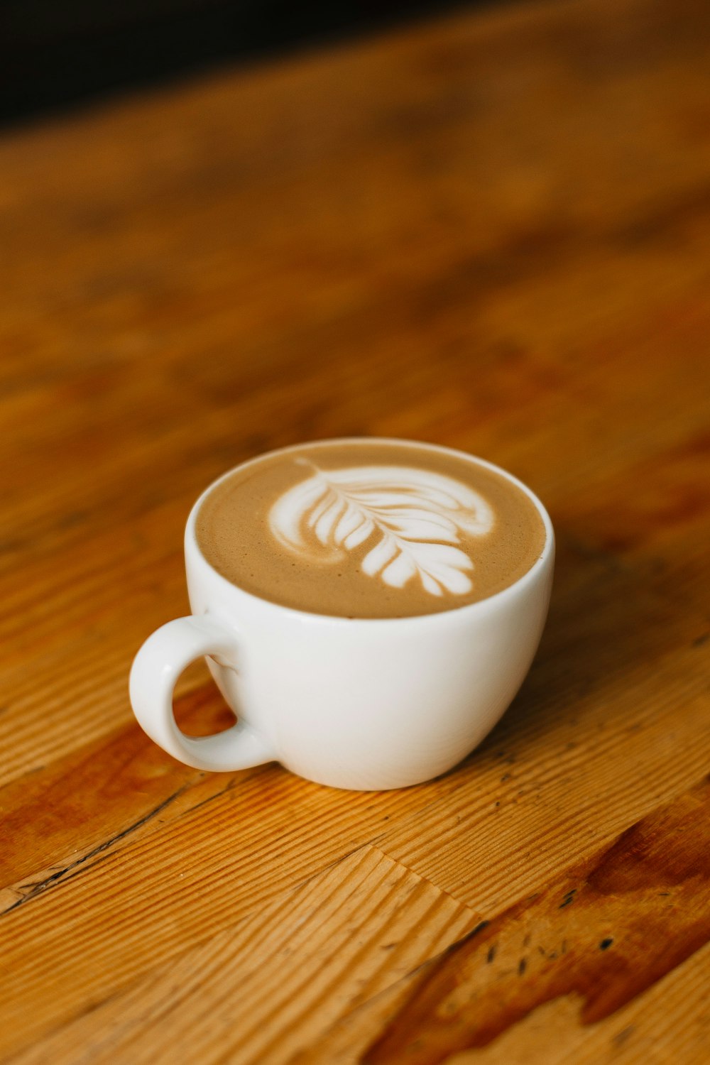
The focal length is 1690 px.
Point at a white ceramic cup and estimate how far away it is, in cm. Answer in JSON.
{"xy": [344, 676], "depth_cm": 43.4}
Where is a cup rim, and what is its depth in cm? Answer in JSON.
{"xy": [405, 619], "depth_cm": 42.8}
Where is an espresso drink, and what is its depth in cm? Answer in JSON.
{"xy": [368, 528], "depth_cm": 47.3}
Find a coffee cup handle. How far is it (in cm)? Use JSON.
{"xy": [162, 686], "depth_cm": 43.8}
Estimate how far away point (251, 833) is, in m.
0.460
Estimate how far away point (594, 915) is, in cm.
43.1
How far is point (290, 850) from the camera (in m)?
0.453
